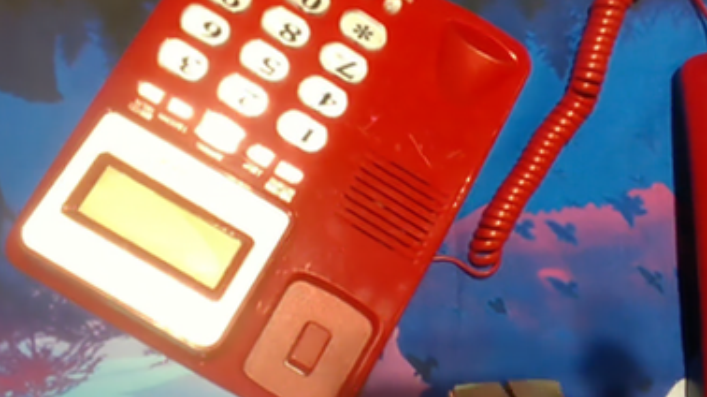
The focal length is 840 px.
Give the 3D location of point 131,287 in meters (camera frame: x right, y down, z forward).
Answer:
(-0.092, 0.037, 0.351)

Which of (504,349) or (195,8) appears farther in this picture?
(504,349)

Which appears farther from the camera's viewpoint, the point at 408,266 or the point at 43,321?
the point at 43,321

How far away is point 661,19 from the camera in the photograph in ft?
1.393

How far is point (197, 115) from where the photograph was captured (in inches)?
14.57

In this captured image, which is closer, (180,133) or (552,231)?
(180,133)

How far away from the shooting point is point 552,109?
1.364 feet

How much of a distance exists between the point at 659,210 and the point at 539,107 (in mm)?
79

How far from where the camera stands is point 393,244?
0.376 meters

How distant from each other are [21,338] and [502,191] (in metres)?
0.244

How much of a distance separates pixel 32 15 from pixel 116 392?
18.8 centimetres

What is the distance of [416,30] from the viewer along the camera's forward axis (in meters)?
0.394

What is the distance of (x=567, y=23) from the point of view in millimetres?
422

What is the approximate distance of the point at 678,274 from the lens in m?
0.422

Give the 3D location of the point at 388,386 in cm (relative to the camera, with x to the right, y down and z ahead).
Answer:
(1.7, 9.3, 41.5)

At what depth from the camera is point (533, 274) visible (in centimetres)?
42.0

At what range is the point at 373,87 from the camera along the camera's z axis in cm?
38.4

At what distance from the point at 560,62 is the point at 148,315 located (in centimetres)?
23.1

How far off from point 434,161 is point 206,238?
0.108 meters

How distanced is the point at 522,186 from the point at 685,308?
104 mm

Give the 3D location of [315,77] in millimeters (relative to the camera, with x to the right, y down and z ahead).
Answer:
(-17, -54, 378)
